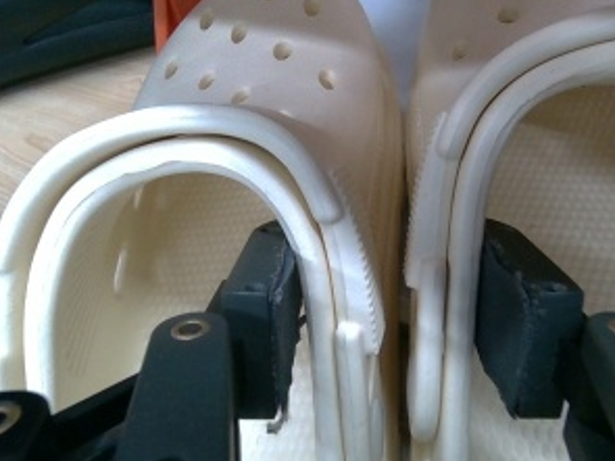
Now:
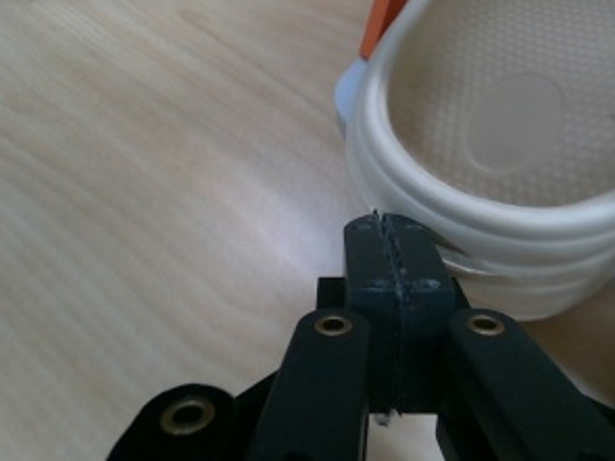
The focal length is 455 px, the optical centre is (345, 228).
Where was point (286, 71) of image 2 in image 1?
hidden
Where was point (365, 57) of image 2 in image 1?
hidden
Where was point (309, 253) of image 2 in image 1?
hidden
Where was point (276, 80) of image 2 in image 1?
hidden
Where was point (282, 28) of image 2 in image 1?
hidden
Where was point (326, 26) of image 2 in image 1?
hidden
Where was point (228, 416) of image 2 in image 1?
on the gripper
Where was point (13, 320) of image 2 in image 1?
out of view
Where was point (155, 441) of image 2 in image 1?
on the gripper
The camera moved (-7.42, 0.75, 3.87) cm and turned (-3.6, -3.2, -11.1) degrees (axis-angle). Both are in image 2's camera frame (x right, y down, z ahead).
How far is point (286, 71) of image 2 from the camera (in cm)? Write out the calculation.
Match in image 1: hidden, so can't triangulate
Depth ≈ 20.6 cm
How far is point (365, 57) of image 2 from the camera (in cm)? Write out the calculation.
Match in image 1: hidden, so can't triangulate
Depth ≈ 18.3 cm
